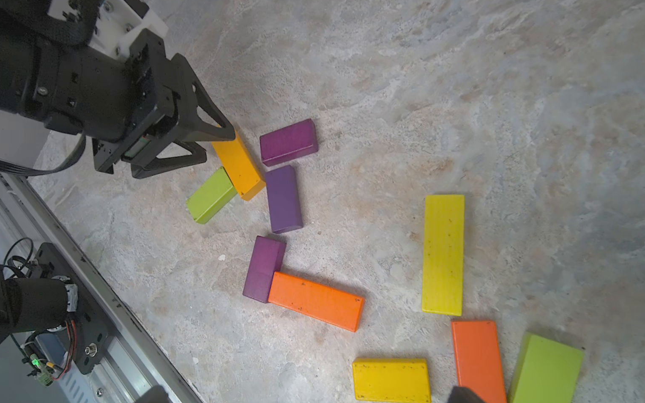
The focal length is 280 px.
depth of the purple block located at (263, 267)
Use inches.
11.1 in
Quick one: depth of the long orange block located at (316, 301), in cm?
25.6 cm
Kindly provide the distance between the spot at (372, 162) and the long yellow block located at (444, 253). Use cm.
10.4 cm
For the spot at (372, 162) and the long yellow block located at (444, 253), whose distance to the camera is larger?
the spot at (372, 162)
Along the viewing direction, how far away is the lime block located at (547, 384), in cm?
19.4 cm
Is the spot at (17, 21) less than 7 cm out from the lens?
no
